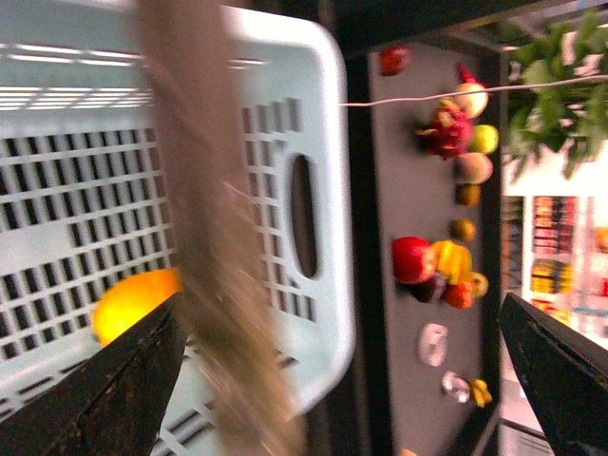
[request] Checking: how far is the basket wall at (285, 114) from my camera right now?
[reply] That's 32.3 cm.
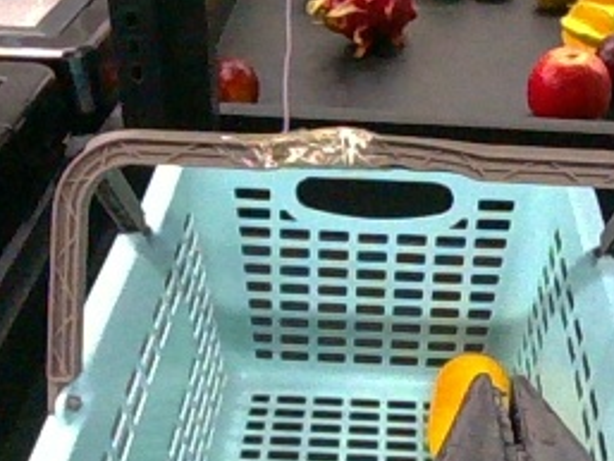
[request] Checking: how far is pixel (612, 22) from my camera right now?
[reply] That's 124.6 cm.
